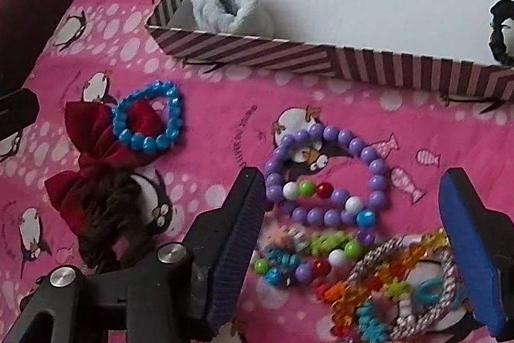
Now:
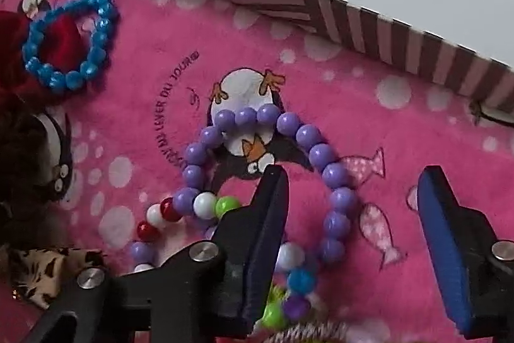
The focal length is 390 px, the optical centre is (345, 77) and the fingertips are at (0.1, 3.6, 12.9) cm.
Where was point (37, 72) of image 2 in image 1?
[130, 140]
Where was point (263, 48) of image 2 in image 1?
[301, 94]
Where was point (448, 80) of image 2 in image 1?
[422, 83]
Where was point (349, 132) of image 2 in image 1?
[370, 130]
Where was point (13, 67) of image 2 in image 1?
[100, 143]
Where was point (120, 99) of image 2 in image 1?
[202, 149]
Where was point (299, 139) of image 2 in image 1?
[340, 140]
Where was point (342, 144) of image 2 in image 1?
[368, 137]
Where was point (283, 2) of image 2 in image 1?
[310, 59]
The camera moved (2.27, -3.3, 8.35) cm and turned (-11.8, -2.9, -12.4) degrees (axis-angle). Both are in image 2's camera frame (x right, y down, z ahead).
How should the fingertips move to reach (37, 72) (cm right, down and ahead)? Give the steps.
In image 1: (130, 140)
Lens distortion: too large to triangulate
Estimated depth ≈ 14.9 cm
Right of the camera ≈ -15.3 cm
Down from the camera ≈ -0.2 cm
Offset = (right, down, depth) - fingertips = (-15.3, -0.2, 14.9) - (0.1, 3.6, 12.9) = (-15.4, -3.8, 2.0) cm
Between the fingers? no
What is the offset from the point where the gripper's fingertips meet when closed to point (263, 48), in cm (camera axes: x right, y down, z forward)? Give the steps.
In image 1: (301, 94)
Lens distortion: small
Without the rotation = (301, 94) rotated by (11.8, 2.9, 12.4) degrees = (326, 6)
Shift in x = 326 - 263 = 63 px
Pixels from centre = 326 - 345 = -19 px
Depth = (focal length · move right - pixels from centre · move ahead) / shift = (390 · 2.27 - (-19) · 8.35) / 63 = (885.3 - (-158.65)) / 63 = 1043.95 / 63 = 16.6 cm
Right of the camera = (x - centre x) · depth / focal length = (263 - 345) · 16.6 / 390 = -3.5 cm
Down from the camera = (y - centre y) · depth / focal length = (48 - 77) · 16.6 / 390 = -1.2 cm
Offset = (right, down, depth) - fingertips = (-3.5, -1.2, 16.6) - (0.1, 3.6, 12.9) = (-3.6, -4.8, 3.7) cm
Between the fingers? no
